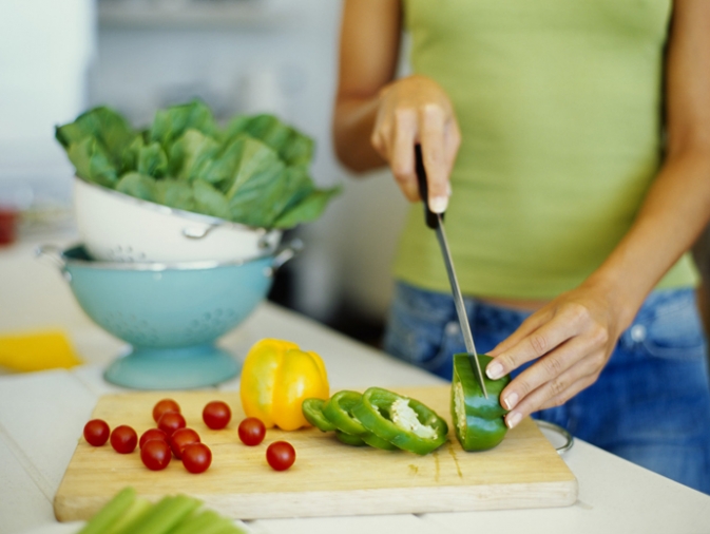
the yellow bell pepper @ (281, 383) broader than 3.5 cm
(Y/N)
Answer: Y
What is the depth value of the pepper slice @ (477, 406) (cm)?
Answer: Close to 104.0 cm.
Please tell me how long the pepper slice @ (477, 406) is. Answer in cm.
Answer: I make the pepper slice @ (477, 406) about 8.5 cm.
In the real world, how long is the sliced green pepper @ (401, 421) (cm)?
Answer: Around 8.3 cm long.
